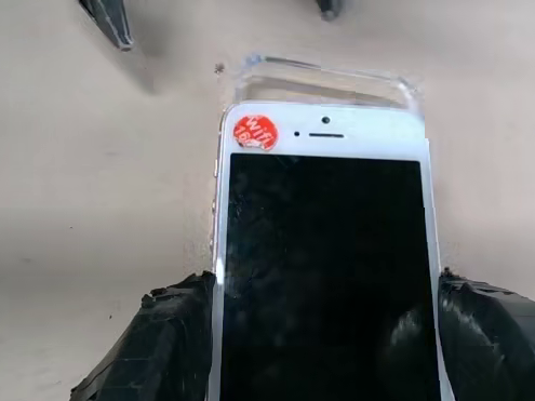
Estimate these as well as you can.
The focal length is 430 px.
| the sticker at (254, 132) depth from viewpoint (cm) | 11.3 |
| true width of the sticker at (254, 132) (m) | 0.011 |
